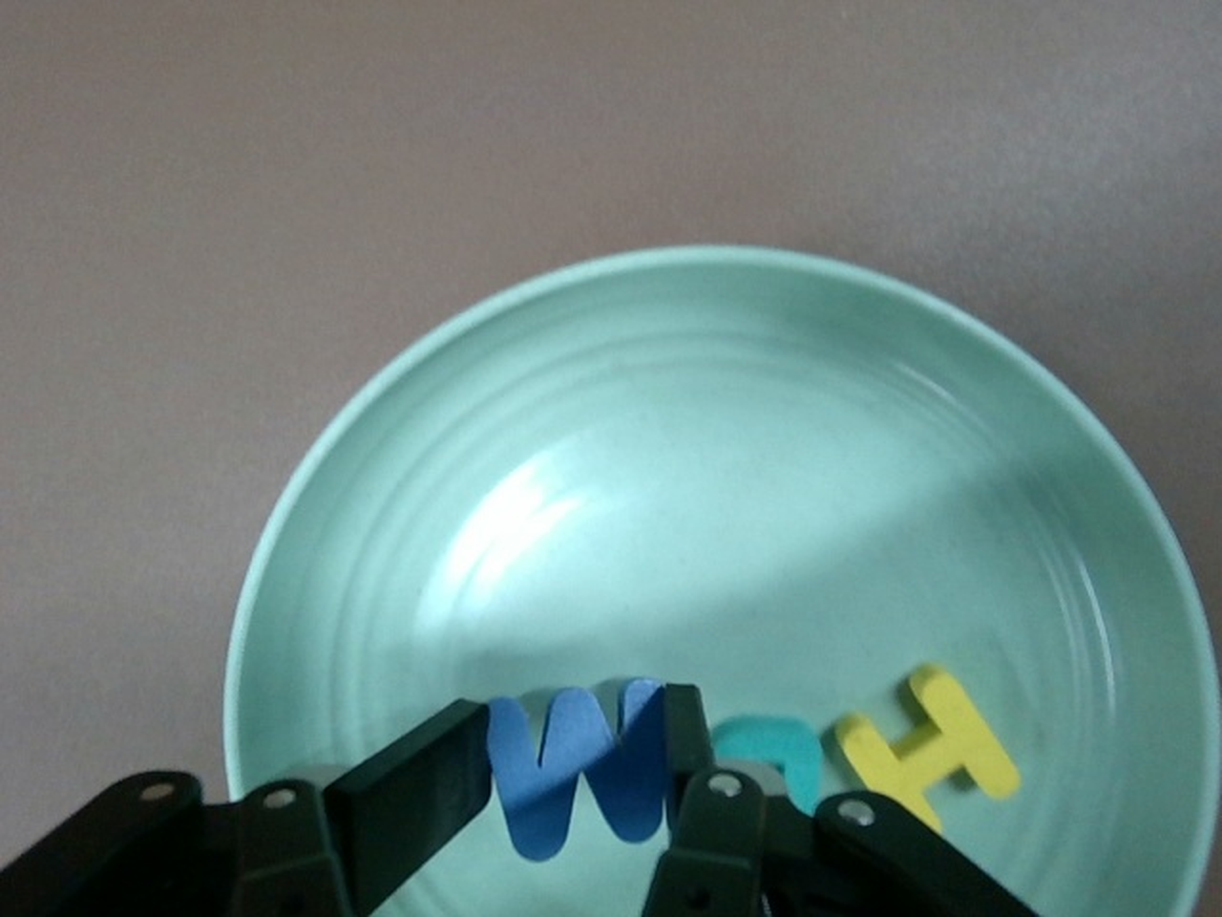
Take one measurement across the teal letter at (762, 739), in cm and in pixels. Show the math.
Real size ≈ 2.4 cm
Opposite edges: (728, 719), (822, 776)
Size in pixels = √((822 − 728)² + (776 − 719)²) = 110 px
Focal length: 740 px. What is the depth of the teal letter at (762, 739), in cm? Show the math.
Depth = focal length × real size ÷ size in pixels = 740 × 2.4 ÷ 110 = 16.1 cm
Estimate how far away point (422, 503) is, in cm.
17.0
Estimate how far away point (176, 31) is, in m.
0.174
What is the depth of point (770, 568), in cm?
16.9
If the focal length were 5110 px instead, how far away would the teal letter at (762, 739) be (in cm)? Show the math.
Depth = focal length × real size ÷ size in pixels = 5110 × 2.4 ÷ 110 = 111.5 cm
